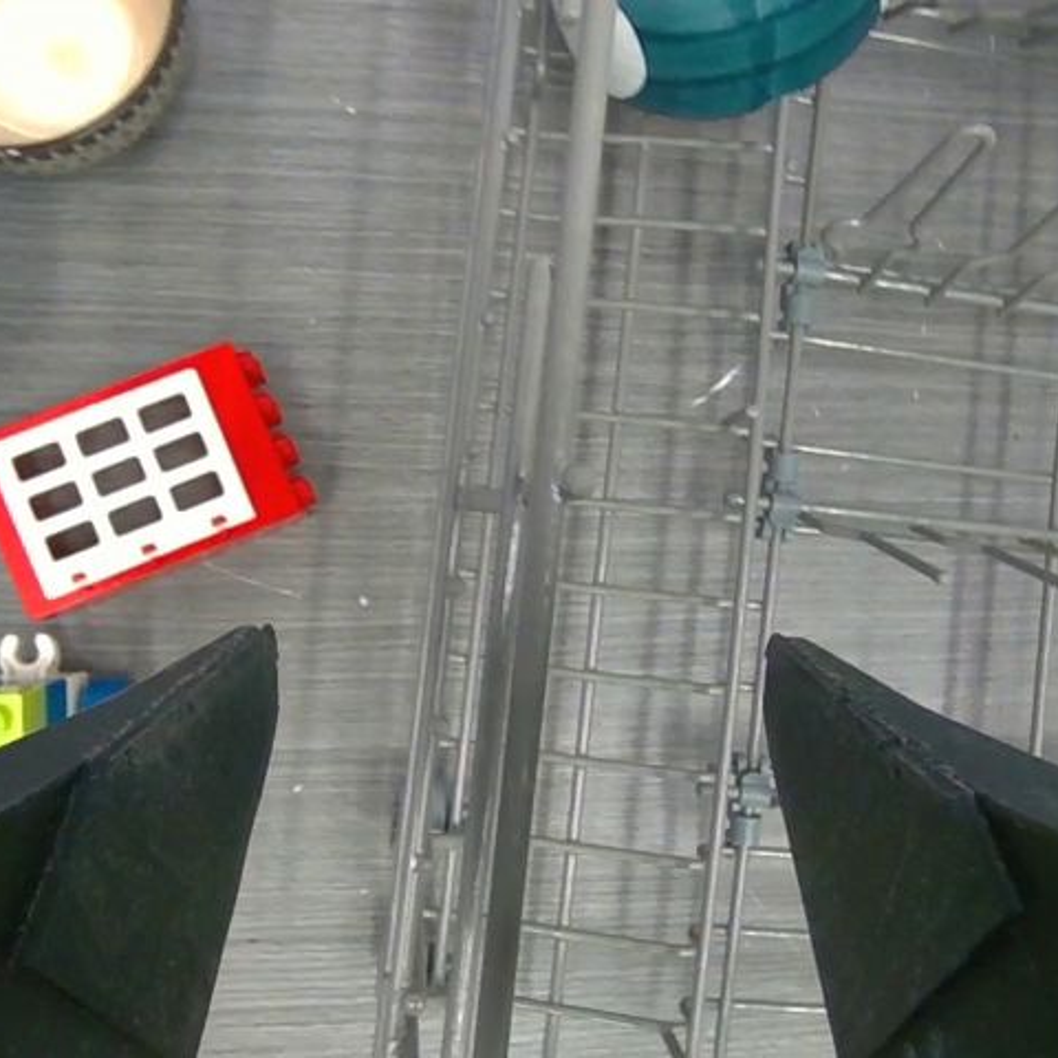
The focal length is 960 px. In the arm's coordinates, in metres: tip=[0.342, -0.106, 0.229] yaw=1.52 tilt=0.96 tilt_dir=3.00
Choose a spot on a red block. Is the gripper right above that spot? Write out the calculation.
Red block: at (139, 474)
Where the gripper would land: (449, 627)
Offset right in the picture ≈ -0.105 m
Offset up in the picture ≈ 0.051 m
Picture right, in the arm's axes = (cos(yaw), sin(yaw)) = (cos(1.52), sin(1.52)) = (0.051, 0.999)
Picture up, in the arm's axes = (-sin(yaw), cos(yaw)) = (-0.999, 0.051)
Move = offset right × picture right + offset up × picture up = -0.105 × (0.051, 0.999) + 0.051 × (-0.999, 0.051) = (-0.056, -0.102) m
Target = tip + move = (0.342, -0.106) + (-0.056, -0.102) = (0.286, -0.208) m
Distance to move = √((-0.056)² + (-0.102)²) = 0.116 m
Lined up (within 0.02 m)? 0.116 ≥ 0.02, so no
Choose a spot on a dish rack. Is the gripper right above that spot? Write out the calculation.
Dish rack: at (957, 395)
Where the gripper would land: (449, 627)
Offset right in the picture ≈ 0.204 m
Offset up in the picture ≈ 0.093 m
Picture right, in the arm's axes = (cos(yaw), sin(yaw)) = (cos(1.52), sin(1.52)) = (0.051, 0.999)
Picture up, in the arm's axes = (-sin(yaw), cos(yaw)) = (-0.999, 0.051)
Move = offset right × picture right + offset up × picture up = 0.204 × (0.051, 0.999) + 0.093 × (-0.999, 0.051) = (-0.083, 0.209) m
Target = tip + move = (0.342, -0.106) + (-0.083, 0.209) = (0.259, 0.103) m
Distance to move = √((-0.083)² + 0.209²) = 0.225 m
Lined up (within 0.02 m)? 0.225 ≥ 0.02, so no
